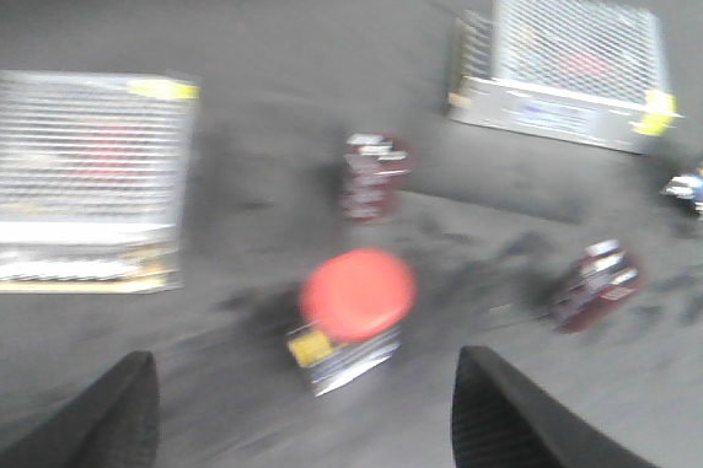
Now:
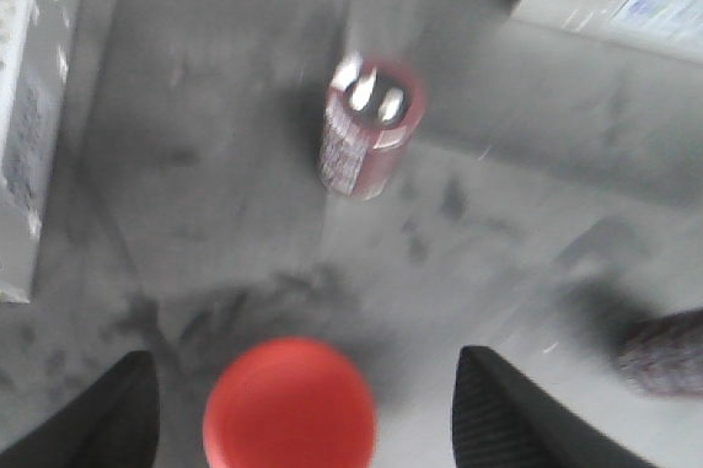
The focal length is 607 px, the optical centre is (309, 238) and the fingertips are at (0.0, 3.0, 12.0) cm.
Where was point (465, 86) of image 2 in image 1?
[426, 160]
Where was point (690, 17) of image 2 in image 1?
[564, 113]
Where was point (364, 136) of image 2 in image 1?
[379, 168]
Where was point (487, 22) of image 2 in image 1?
[434, 123]
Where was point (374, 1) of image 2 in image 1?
[364, 115]
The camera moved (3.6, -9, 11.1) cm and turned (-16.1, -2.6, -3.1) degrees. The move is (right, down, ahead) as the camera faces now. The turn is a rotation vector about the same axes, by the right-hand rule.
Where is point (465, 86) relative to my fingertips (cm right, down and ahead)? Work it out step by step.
Same point in image 1: (426, 160)
Lens distortion: small
With the camera's turn undone = (426, 160) rotated by (16.1, 2.6, 3.1) degrees = (475, -19)
Parallax in y = -19 - 86 = -105 px
Pixels from centre = -19 - 238 = -257 px
Depth = (focal length * move down - pixels from centre * move ahead) / parallax = (607 * (-9) - (-257) * 11.1) / (-105) = (-5463 - (-2852.7)) / (-105) = -2610.3 / (-105) = 24.9 cm
Right of the camera = (x - centre x) * depth / focal length = (465 - 309) * 24.9 / 607 = 6.4 cm
Down from the camera = (y - centre y) * depth / focal length = (86 - 238) * 24.9 / 607 = -6.2 cm
Offset = (right, down, depth) - fingertips = (6.4, -6.2, 24.9) - (0.0, 3.0, 12.0) = (6.4, -9.2, 12.9) cm
Between the fingers? no
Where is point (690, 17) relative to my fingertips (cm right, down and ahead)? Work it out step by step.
Same point in image 1: (564, 113)
Lens distortion: small
With the camera's turn undone = (564, 113) rotated by (16.1, 2.6, 3.1) degrees = (638, -69)
Parallax in y = -69 - 17 = -86 px
Pixels from centre = -69 - 238 = -307 px
Depth = (focal length * move down - pixels from centre * move ahead) / parallax = (607 * (-9) - (-307) * 11.1) / (-86) = (-5463 - (-3407.7)) / (-86) = -2055.3 / (-86) = 23.9 cm
Right of the camera ≈ 14.9 cm
Down from the camera ≈ -8.6 cm
Offset = (right, down, depth) - fingertips = (14.9, -8.6, 23.9) - (0.0, 3.0, 12.0) = (14.9, -11.6, 11.9) cm
Between the fingers? no
